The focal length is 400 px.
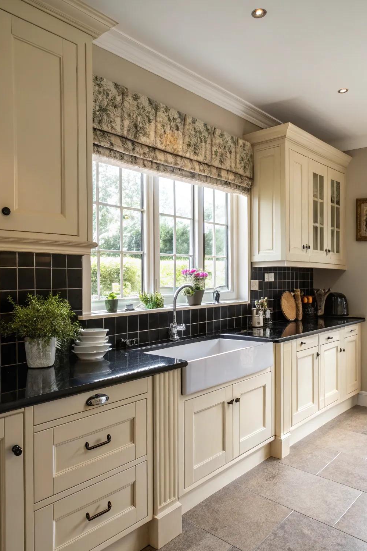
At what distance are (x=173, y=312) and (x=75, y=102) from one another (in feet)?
4.67

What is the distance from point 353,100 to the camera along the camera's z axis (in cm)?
323

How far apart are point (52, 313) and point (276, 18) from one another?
75.9 inches

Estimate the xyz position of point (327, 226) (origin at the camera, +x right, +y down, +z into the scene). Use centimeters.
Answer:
(139, -47, 386)

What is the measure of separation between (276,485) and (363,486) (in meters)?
0.54

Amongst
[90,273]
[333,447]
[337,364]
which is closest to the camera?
[90,273]

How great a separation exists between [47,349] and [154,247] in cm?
121

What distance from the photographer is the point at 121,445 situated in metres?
1.68

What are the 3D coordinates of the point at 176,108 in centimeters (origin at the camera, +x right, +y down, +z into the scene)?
(-5, -116, 278)

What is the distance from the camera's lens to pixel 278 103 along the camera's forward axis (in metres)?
3.25

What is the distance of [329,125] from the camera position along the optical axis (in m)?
3.78

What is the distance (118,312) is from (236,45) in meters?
1.77

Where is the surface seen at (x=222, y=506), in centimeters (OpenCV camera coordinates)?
(21, 128, 221)

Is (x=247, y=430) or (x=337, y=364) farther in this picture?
(x=337, y=364)

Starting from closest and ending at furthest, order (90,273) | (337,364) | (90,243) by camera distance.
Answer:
(90,243) → (90,273) → (337,364)

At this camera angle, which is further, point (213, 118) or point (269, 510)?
point (213, 118)

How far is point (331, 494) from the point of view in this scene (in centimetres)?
235

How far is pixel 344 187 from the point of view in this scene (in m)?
4.18

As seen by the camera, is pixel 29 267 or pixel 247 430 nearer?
pixel 29 267

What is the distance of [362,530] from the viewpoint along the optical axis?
201cm

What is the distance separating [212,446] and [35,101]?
196 centimetres

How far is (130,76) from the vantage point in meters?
2.48

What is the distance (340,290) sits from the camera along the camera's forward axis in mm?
4293
